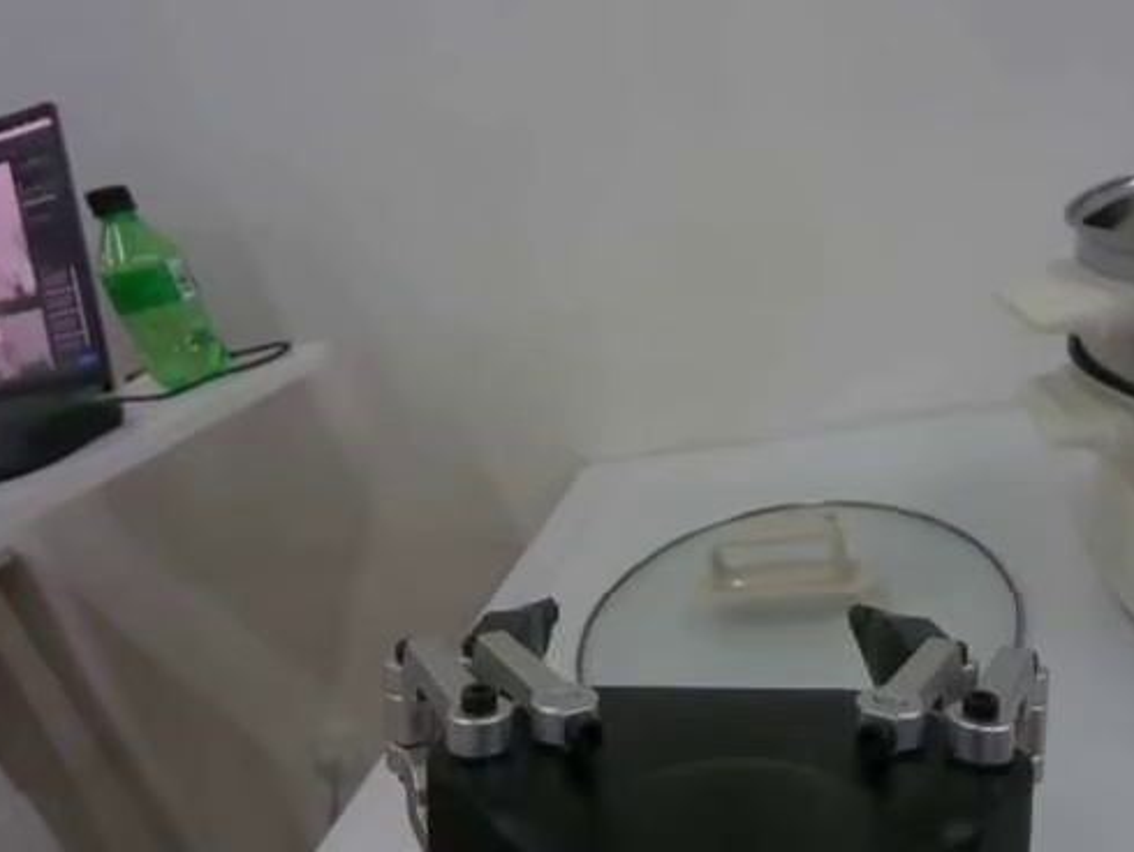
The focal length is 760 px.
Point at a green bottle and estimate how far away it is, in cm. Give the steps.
Position in the image: (144, 267)
Opposite edges: (100, 187), (196, 380)
Size in pixels = sqrt((196 - 100)**2 + (380 - 187)**2) = 216 px
Physical size ~ 16.6 cm
Depth = focal length * physical size / size in pixels = 760 * 16.6 / 216 = 58.4 cm
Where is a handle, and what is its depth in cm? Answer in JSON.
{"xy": [1070, 302], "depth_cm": 34.8}
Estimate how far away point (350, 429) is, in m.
0.89
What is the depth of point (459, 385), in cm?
83.5
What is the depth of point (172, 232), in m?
0.83
